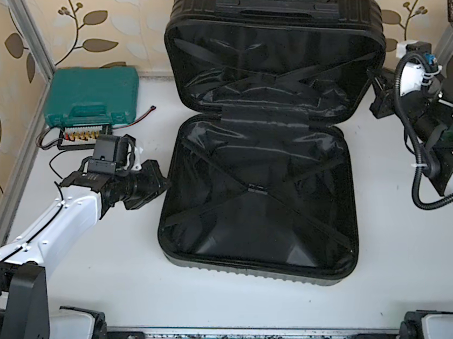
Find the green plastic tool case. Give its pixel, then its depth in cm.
(76, 96), 113.3 cm
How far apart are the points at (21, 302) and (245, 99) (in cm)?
71.4
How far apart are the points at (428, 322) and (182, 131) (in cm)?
62.6
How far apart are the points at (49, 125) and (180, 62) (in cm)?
48.6
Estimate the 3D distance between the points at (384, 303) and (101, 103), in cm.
83.8
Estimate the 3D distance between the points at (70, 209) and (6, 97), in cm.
62.9
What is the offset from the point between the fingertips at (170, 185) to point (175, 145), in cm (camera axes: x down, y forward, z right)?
-8.3, 6.8, 0.5
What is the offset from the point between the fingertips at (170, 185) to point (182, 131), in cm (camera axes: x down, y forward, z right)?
-11.6, 11.0, 1.7
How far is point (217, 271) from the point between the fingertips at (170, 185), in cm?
20.8
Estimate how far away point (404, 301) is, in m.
0.824
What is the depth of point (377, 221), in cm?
94.4
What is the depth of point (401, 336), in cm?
69.3
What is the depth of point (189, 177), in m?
0.998
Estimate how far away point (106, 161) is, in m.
0.696
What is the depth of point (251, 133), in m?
1.021
